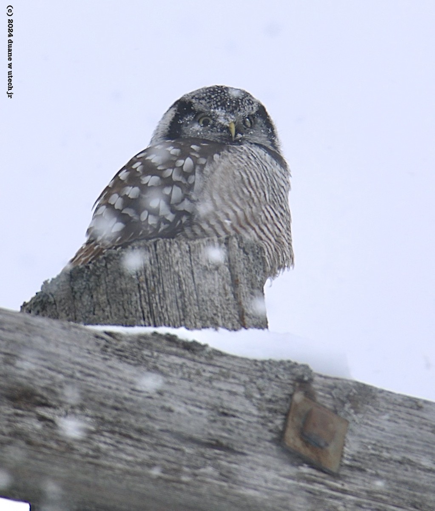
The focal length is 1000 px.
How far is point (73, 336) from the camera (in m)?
0.780
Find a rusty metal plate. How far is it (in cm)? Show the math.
Pixel: (315, 432)
Edges: (292, 397), (337, 470)
Size in the image = sqrt((337 - 292)^2 + (470 - 397)^2) = 86 px
Real size ≈ 6.8 cm
Depth = focal length * real size / size in the image = 1000 * 6.8 / 86 = 79.1 cm
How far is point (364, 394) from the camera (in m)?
0.823
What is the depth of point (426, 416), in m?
0.831
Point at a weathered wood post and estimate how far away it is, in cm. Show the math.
Pixel: (162, 287)
Edges: (21, 307), (264, 279)
Size in the image = sqrt((264 - 21)^2 + (307 - 279)^2) = 245 px
Real size ≈ 24.1 cm
Depth = focal length * real size / size in the image = 1000 * 24.1 / 245 = 98.4 cm
